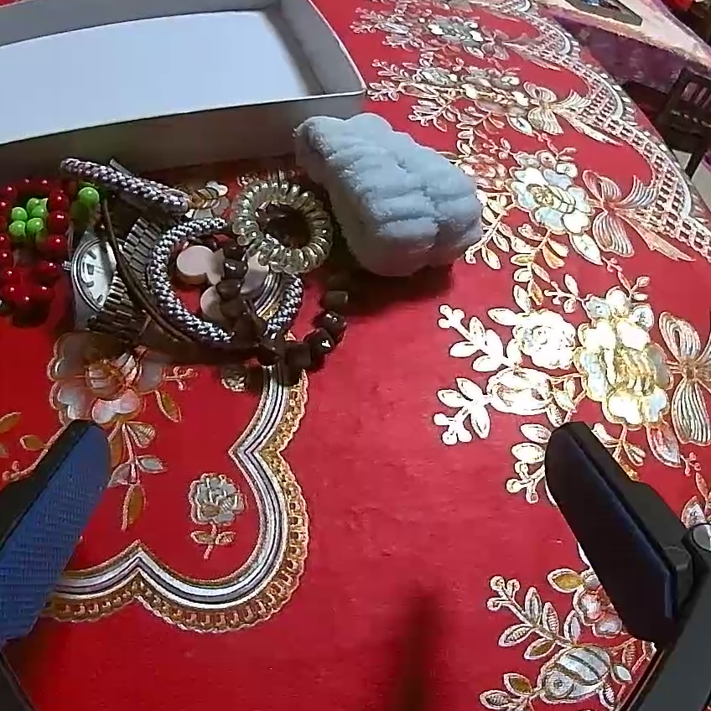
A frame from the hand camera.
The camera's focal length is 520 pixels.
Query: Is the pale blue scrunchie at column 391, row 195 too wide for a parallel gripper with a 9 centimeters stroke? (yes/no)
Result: No
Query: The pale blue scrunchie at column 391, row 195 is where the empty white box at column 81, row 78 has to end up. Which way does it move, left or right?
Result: Right
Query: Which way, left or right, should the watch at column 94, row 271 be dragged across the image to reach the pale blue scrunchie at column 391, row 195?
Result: Right
